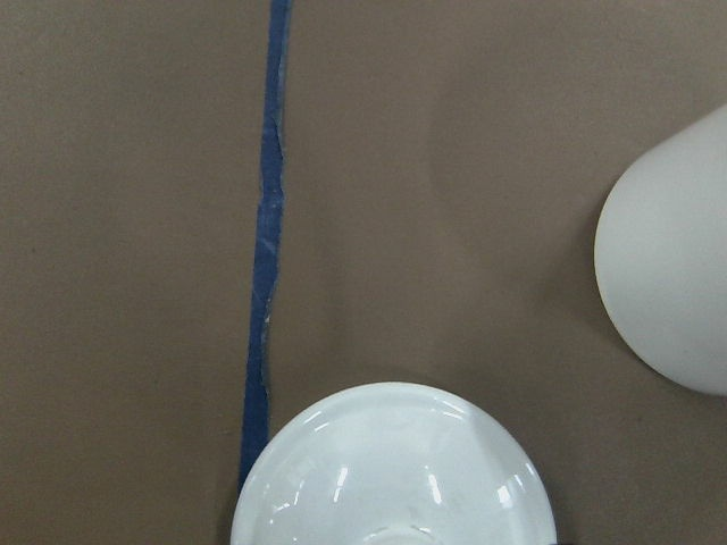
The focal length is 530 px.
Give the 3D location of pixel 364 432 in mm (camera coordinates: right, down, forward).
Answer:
(0, 53, 177)

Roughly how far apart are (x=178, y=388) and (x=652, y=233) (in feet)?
0.55

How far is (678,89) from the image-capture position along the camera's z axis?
0.21 m

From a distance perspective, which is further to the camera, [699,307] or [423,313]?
[423,313]

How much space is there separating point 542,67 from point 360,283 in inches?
4.36

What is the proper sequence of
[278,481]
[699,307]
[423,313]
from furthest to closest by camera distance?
1. [423,313]
2. [278,481]
3. [699,307]

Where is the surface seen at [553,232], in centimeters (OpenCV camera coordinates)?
(7.2, -1.6, 20.0)

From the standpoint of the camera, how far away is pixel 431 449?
176 millimetres

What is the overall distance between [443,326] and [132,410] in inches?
4.64

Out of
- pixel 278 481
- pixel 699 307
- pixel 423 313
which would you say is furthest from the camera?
pixel 423 313

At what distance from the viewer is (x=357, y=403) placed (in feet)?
0.59

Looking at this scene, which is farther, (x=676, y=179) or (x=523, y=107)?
(x=523, y=107)

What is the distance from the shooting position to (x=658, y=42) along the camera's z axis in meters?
0.21

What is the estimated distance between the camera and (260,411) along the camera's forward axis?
0.631 ft

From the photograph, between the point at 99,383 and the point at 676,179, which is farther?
the point at 99,383

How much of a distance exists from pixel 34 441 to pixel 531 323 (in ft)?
0.61

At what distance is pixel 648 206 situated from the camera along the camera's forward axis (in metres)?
0.16

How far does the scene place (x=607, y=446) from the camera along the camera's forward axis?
0.19m

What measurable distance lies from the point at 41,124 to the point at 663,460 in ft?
0.87

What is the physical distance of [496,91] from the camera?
205 millimetres

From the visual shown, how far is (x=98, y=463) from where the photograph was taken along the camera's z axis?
7.47 inches

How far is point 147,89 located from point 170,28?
0.03m

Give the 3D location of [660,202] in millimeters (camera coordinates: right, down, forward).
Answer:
(86, -21, 153)
